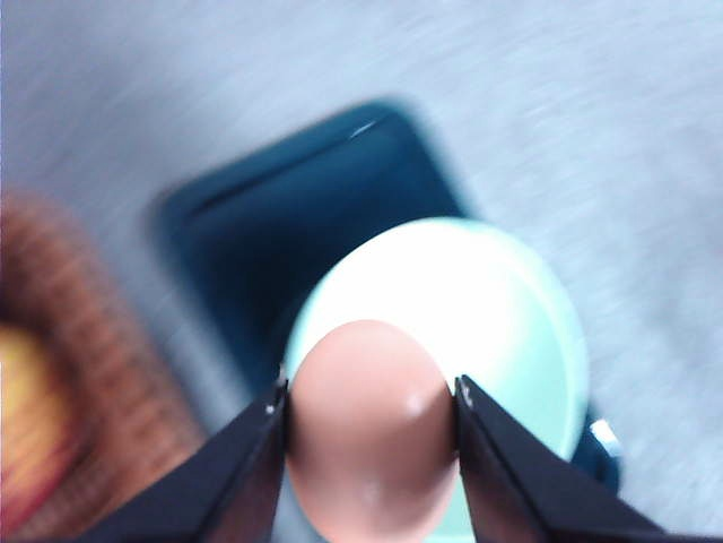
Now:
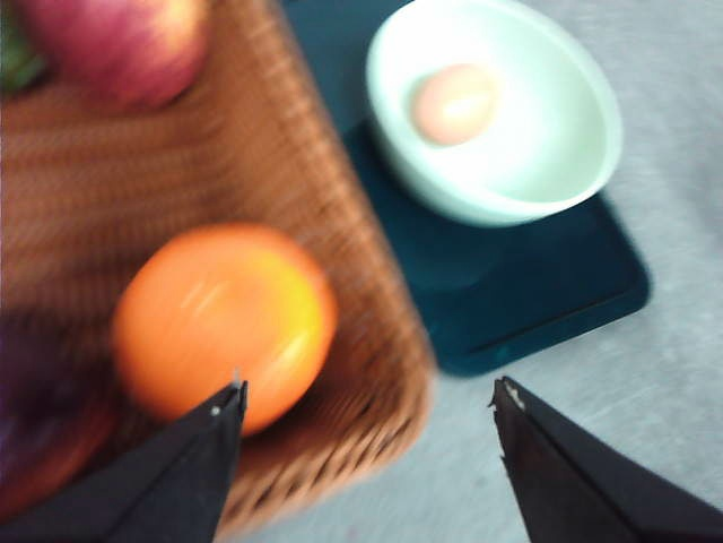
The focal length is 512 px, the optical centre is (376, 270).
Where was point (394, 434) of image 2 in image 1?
out of view
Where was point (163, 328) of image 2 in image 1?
out of view
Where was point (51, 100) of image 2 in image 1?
out of view
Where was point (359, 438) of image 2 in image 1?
out of view
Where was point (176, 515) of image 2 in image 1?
on the gripper
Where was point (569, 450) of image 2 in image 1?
on the gripper
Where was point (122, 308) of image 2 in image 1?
out of view
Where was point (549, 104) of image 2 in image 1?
[494, 303]
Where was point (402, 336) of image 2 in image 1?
out of view
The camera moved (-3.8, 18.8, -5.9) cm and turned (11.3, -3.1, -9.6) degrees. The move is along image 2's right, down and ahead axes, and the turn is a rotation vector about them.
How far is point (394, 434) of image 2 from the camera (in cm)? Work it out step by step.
In image 1: out of view, so can't triangulate
Depth by eye ≈ 18.6 cm
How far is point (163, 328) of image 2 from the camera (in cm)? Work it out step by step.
In image 1: out of view, so can't triangulate
Depth by eye ≈ 17.1 cm
